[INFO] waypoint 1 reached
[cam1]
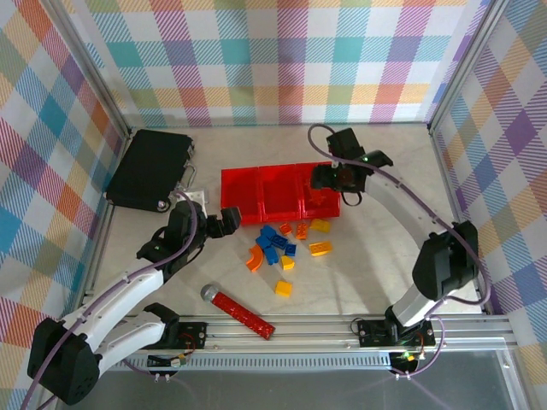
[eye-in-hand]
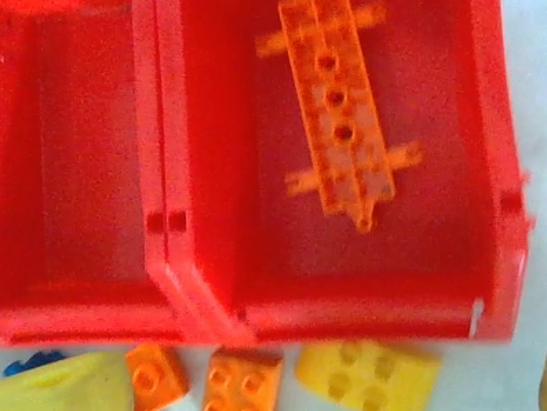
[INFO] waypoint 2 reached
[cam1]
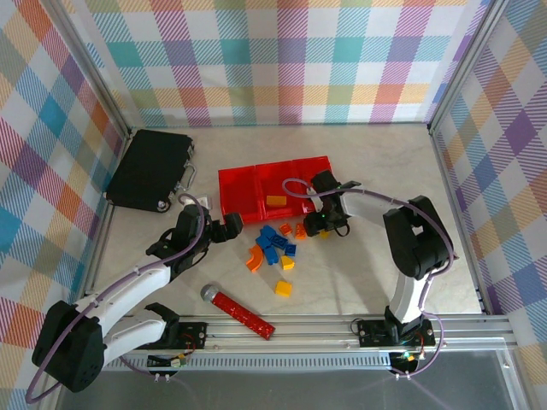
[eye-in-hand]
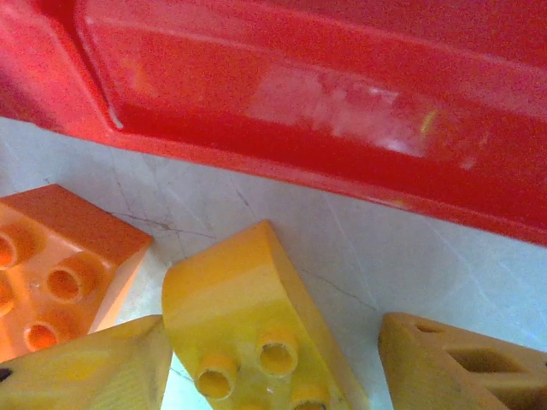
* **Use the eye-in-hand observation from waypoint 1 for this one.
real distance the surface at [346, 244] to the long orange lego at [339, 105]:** 7 centimetres.
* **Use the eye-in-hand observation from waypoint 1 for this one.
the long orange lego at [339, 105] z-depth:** 23 centimetres.
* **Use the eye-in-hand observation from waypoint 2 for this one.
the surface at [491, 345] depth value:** 7 centimetres.
